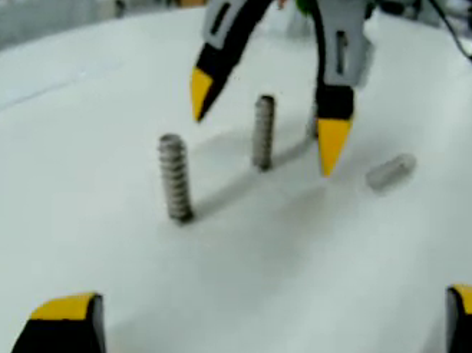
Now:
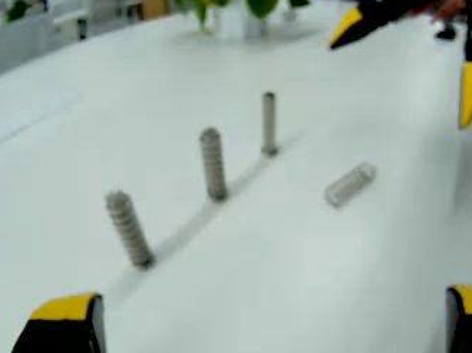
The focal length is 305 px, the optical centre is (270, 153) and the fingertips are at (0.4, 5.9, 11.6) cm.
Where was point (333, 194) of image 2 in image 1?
[372, 180]
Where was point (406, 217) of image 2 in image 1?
[441, 211]
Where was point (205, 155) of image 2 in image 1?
[258, 121]
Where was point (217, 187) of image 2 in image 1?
[263, 156]
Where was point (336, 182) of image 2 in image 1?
[376, 170]
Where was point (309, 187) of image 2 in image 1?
[350, 170]
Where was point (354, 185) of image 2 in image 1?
[393, 174]
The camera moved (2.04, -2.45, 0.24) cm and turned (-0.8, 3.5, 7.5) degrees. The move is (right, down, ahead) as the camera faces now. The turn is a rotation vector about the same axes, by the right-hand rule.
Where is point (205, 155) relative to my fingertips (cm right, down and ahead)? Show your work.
Match in image 1: (258, 121)
Lens distortion: small
Without the rotation = (258, 121) rotated by (0.8, -3.5, -7.5) degrees = (235, 120)
Parallax in y = 120 - 155 = -35 px
Pixels from centre = 120 - 153 = -33 px
Depth = (focal length * move down - pixels from centre * move ahead) / parallax = (305 * (-2.45) - (-33) * 0.24) / (-35) = (-747.25 - (-7.92)) / (-35) = -739.33 / (-35) = 21.1 cm
Right of the camera = (x - centre x) * depth / focal length = (205 - 270) * 21.1 / 305 = -4.5 cm
Down from the camera = (y - centre y) * depth / focal length = (155 - 153) * 21.1 / 305 = 0.1 cm
Offset = (right, down, depth) - fingertips = (-4.5, 0.1, 21.1) - (0.4, 5.9, 11.6) = (-4.9, -5.8, 9.5) cm
Is that point where the fingertips would close? no
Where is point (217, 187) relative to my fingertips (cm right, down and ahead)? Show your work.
Match in image 1: (263, 156)
Lens distortion: small
Without the rotation = (263, 156) rotated by (0.8, -3.5, -7.5) degrees = (245, 154)
Parallax in y = 154 - 187 = -33 px
Pixels from centre = 154 - 153 = 1 px
Depth = (focal length * move down - pixels from centre * move ahead) / parallax = (305 * (-2.45) - 1 * 0.24) / (-33) = (-747.25 - 0.24) / (-33) = -747.49 / (-33) = 22.7 cm
Right of the camera = (x - centre x) * depth / focal length = (217 - 270) * 22.7 / 305 = -3.9 cm
Down from the camera = (y - centre y) * depth / focal length = (187 - 153) * 22.7 / 305 = 2.5 cm
Offset = (right, down, depth) - fingertips = (-3.9, 2.5, 22.7) - (0.4, 5.9, 11.6) = (-4.3, -3.4, 11.1) cm
Is that point where the fingertips would close? no
